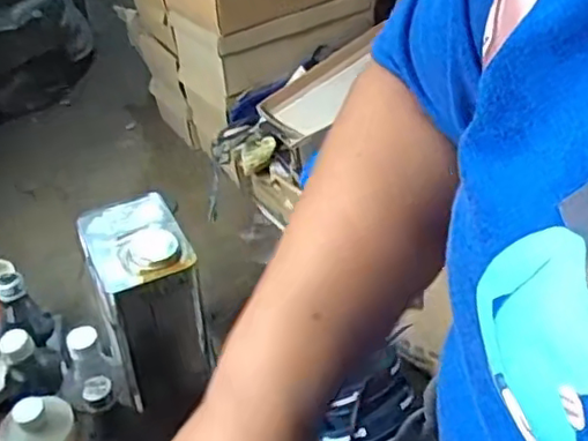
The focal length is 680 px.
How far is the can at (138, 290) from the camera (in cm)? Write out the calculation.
Endpoints: (126, 201), (188, 411)
Real span ≈ 27.4 cm
Apparent span = √((188 - 126)² + (411 - 201)²) = 219 px
Depth = focal length · real span / apparent span = 680 · 27.4 / 219 = 85.1 cm
